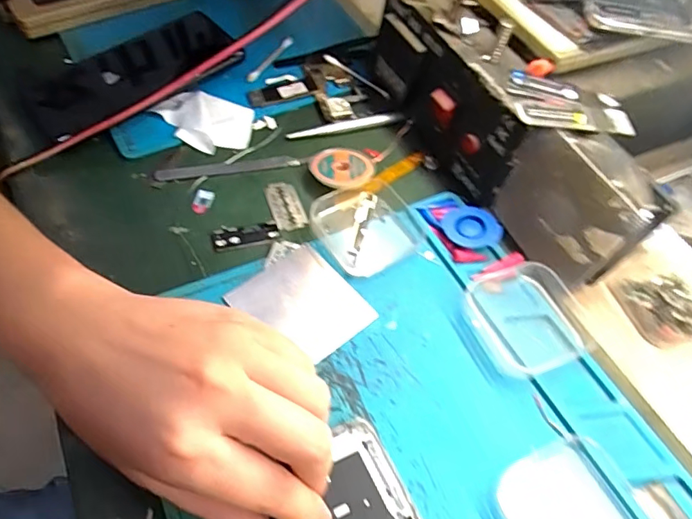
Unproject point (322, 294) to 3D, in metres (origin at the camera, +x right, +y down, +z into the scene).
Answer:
(-0.015, 0.022, 0.309)

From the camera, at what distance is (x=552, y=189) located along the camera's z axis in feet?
1.019

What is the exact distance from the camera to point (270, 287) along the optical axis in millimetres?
306

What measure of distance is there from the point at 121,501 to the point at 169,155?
0.752ft

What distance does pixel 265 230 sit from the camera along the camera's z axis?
1.093 ft

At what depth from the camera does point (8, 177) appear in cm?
33.3

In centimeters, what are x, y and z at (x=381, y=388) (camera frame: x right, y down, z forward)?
(1.9, 7.3, 28.4)

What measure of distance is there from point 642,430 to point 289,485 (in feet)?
0.671

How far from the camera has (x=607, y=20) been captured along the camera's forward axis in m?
0.313

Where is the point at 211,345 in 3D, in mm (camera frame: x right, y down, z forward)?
(-55, 35, 200)

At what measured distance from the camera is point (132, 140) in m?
0.359

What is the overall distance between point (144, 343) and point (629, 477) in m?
0.253

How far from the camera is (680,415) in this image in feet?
1.011

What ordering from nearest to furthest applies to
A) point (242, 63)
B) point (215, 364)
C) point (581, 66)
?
point (215, 364), point (581, 66), point (242, 63)

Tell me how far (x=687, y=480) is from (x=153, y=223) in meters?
0.339

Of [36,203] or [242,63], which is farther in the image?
[242,63]

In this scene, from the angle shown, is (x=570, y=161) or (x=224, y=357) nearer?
(x=224, y=357)

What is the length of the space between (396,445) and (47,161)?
29.8cm

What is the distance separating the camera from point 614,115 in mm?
306

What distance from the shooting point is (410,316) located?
12.29 inches

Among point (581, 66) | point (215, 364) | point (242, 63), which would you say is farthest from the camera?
point (242, 63)

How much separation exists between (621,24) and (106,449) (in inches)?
14.14
